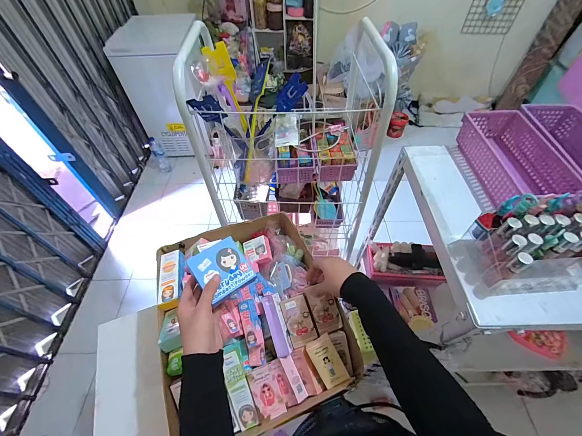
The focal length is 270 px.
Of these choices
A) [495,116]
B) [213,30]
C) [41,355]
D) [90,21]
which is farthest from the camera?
[213,30]

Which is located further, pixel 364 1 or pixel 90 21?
pixel 364 1

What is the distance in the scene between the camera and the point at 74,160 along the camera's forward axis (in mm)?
1431

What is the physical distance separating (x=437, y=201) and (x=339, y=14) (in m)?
2.117

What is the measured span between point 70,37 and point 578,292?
7.401ft

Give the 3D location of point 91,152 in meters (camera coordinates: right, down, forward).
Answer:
(-1.217, -0.400, 1.662)

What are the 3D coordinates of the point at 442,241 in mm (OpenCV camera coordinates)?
(266, 41, 477)

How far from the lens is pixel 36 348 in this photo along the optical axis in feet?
4.205

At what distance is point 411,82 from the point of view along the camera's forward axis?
2329 mm

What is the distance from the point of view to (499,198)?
19.37 inches

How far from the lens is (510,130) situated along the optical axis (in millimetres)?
583

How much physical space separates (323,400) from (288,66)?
7.534ft

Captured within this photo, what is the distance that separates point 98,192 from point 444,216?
188.6cm

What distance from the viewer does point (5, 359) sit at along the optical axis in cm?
115.3

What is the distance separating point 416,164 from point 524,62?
217.2 cm

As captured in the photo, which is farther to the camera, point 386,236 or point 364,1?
point 364,1

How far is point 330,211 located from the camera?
104.8 centimetres

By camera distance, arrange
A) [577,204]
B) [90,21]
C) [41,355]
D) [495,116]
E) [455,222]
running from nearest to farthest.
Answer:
[577,204], [455,222], [495,116], [41,355], [90,21]

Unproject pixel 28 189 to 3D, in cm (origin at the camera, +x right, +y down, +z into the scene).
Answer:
(-120.4, -12.9, 124.9)

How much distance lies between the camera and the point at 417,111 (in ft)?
7.943

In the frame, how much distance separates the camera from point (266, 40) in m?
2.067

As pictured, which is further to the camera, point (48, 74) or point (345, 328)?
point (48, 74)

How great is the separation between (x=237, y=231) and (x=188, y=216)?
135.0 centimetres
